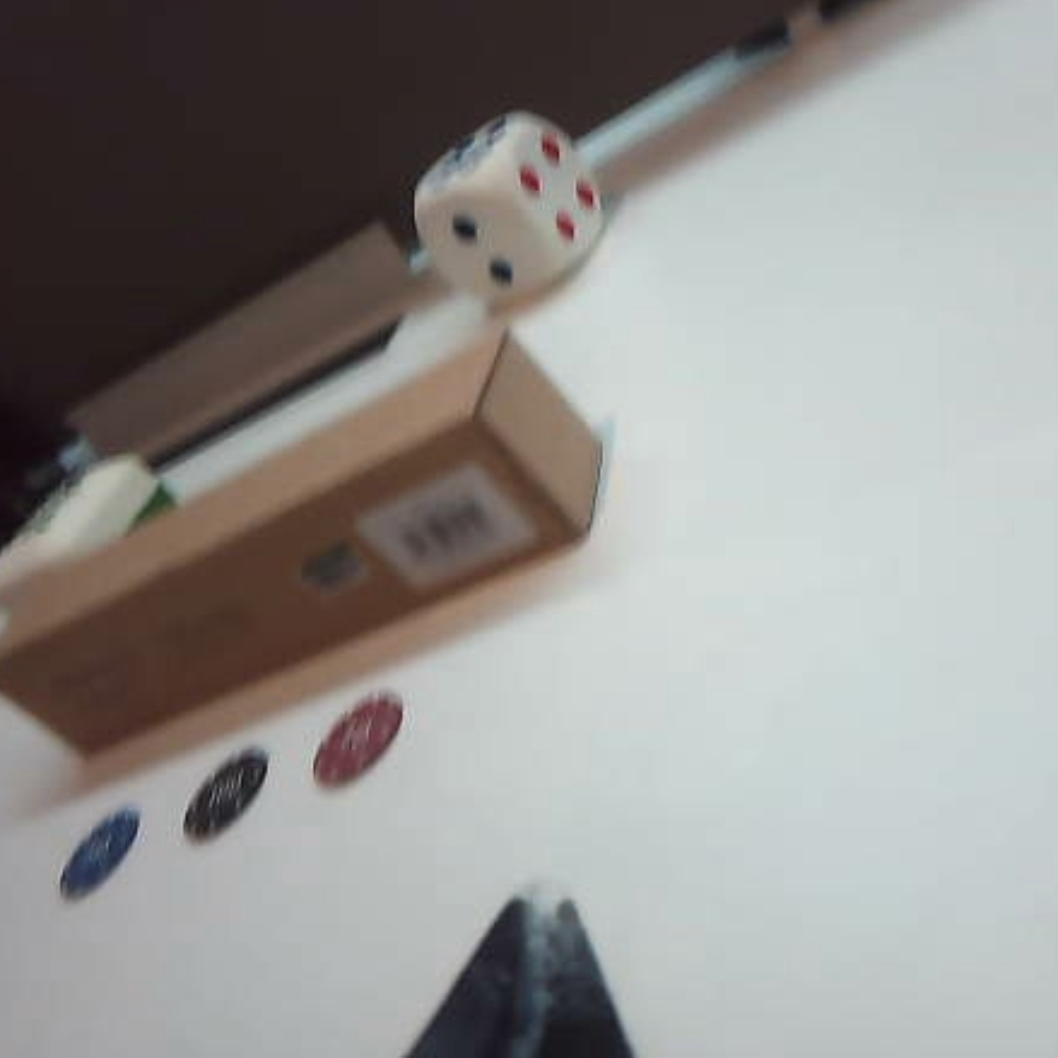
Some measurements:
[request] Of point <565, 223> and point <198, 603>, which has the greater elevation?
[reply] It's point <198, 603>.
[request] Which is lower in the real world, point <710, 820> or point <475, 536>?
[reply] Point <710, 820> is lower.
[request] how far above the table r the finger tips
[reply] The drop is 130 millimeters.
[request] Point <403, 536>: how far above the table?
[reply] Its height is 34 millimeters.
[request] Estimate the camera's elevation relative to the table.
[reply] It's 196 millimeters up.
